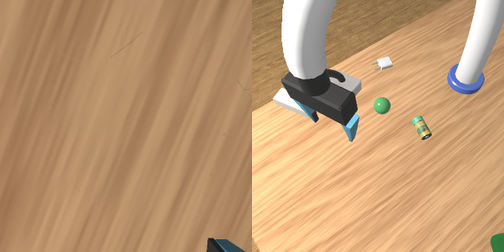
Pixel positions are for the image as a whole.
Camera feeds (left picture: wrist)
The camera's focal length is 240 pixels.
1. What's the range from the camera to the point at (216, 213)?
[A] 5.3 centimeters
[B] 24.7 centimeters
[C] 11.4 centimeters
C
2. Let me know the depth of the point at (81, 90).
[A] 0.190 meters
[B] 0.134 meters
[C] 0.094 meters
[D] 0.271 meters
C
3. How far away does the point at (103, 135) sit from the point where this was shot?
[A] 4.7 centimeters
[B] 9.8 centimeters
B
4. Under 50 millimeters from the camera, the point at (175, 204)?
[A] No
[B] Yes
A
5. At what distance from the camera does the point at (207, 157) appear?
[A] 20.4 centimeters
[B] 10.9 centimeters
B
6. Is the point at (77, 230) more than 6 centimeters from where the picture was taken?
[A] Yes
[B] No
A
